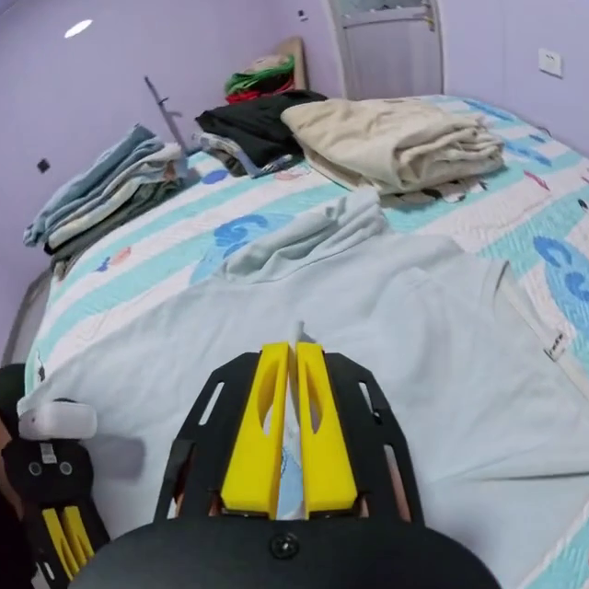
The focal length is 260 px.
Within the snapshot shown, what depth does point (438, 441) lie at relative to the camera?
0.163 meters

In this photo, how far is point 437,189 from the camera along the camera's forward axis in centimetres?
39.1

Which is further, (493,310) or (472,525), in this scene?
(493,310)

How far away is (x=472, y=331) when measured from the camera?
219 mm

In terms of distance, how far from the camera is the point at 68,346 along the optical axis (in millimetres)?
322

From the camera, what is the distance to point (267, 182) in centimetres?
50.2

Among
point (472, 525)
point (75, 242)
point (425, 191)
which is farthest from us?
point (75, 242)

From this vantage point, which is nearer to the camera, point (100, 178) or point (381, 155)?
point (381, 155)

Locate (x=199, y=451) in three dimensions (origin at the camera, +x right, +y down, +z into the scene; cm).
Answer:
(-2.8, 4.4, 6.1)

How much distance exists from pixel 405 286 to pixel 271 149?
41.7 cm

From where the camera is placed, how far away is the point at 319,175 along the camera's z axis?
0.489 m

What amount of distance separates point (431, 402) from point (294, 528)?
0.190 metres

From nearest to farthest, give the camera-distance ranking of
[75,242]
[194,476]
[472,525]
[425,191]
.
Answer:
[194,476]
[472,525]
[425,191]
[75,242]

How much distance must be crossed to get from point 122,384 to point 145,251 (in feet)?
0.852

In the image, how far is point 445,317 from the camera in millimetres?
235

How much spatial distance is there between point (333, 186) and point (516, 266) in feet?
1.051

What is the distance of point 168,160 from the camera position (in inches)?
20.35

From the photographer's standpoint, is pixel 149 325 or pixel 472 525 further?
pixel 149 325

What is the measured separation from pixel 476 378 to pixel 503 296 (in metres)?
0.114

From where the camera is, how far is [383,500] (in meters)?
0.049

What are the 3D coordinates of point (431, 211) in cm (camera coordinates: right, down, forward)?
(20.2, -13.2, 35.5)

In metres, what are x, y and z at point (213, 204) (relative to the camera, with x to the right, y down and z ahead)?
(-0.157, -0.180, 0.488)

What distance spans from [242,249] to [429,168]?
301 millimetres
